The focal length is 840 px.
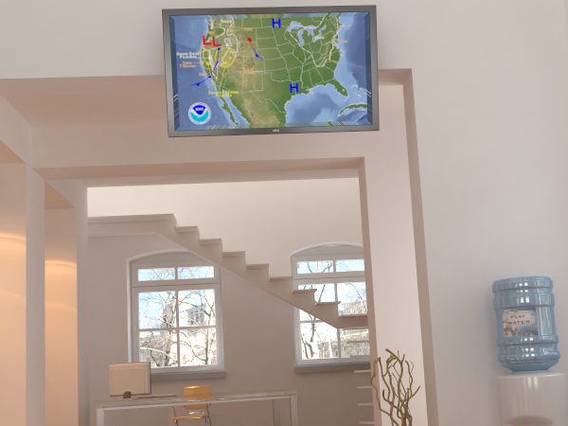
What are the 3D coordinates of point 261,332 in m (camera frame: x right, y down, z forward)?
(-0.31, 1.67, 11.70)

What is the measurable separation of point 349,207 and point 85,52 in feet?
22.6

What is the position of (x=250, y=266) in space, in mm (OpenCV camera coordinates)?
(-429, 688, 10798)

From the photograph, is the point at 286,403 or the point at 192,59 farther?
the point at 286,403

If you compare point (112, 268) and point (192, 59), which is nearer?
point (192, 59)

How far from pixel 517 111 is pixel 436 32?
0.77 metres

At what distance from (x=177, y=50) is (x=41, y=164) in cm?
305

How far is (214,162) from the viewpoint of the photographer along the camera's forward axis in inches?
318

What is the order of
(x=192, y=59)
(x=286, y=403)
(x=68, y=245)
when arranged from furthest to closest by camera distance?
(x=286, y=403) > (x=68, y=245) > (x=192, y=59)

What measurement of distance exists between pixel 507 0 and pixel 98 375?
7.91 metres

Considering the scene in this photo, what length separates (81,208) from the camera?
10.3 m

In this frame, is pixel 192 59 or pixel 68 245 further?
pixel 68 245

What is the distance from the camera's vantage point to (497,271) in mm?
5488

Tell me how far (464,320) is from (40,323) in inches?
172

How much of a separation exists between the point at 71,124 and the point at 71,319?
272 cm

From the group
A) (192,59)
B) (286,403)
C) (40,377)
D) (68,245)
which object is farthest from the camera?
(286,403)

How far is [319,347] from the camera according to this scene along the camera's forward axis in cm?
1377

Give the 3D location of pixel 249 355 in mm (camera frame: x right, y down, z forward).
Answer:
(-476, 1976, 11636)

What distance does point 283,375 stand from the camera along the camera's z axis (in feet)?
38.1

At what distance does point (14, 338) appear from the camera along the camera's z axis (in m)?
7.50

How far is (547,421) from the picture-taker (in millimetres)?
4881

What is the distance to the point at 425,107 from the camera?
5.68 meters

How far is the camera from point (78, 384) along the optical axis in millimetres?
9630
